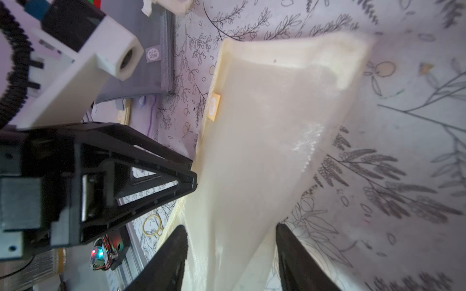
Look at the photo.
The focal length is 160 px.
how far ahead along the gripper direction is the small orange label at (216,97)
9.8 cm along the approach axis.

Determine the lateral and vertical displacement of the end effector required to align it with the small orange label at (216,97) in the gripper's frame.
Go 1.5 cm to the left and 5.3 cm up.

